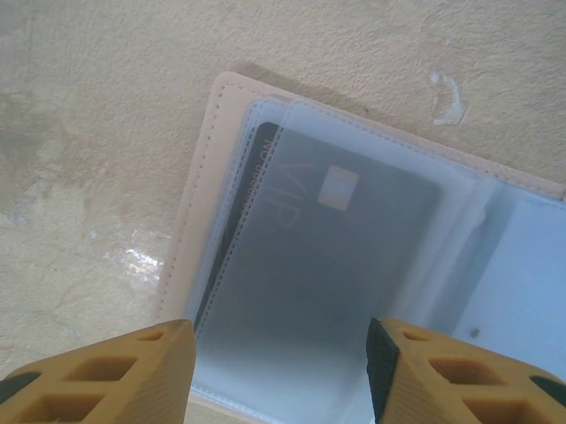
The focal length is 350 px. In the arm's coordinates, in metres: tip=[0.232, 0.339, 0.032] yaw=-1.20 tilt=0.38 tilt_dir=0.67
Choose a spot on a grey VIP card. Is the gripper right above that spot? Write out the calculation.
Grey VIP card: at (336, 252)
Spot straight below the gripper: (288, 315)
Gap right in the picture: about 0.014 m
Gap up in the picture: about 0.020 m
Picture right, in the arm's axes = (cos(yaw), sin(yaw)) = (cos(-1.20), sin(-1.20)) = (0.362, -0.932)
Picture up, in the arm's axes = (-sin(yaw), cos(yaw)) = (0.932, 0.362)
Move = gap right * picture right + gap up * picture up = 0.014 * (0.362, -0.932) + 0.020 * (0.932, 0.362) = (0.024, -0.006) m
Target = tip + move = (0.232, 0.339) + (0.024, -0.006) = (0.256, 0.333) m
Distance to move = sqrt(0.024^2 + (-0.006)^2) = 0.025 m
Lined up (within 0.02 m)? 0.025 >= 0.02, so no
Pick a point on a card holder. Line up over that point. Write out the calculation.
Card holder: at (196, 221)
Spot straight below the gripper: (288, 315)
Gap right in the picture: about -0.030 m
Gap up in the picture: about 0.028 m
Picture right, in the arm's axes = (cos(yaw), sin(yaw)) = (cos(-1.20), sin(-1.20)) = (0.362, -0.932)
Picture up, in the arm's axes = (-sin(yaw), cos(yaw)) = (0.932, 0.362)
Move = gap right * picture right + gap up * picture up = -0.030 * (0.362, -0.932) + 0.028 * (0.932, 0.362) = (0.015, 0.038) m
Target = tip + move = (0.232, 0.339) + (0.015, 0.038) = (0.247, 0.377) m
Distance to move = sqrt(0.015^2 + 0.038^2) = 0.041 m
Lined up to begin with (within 0.02 m)? 0.041 >= 0.02, so no
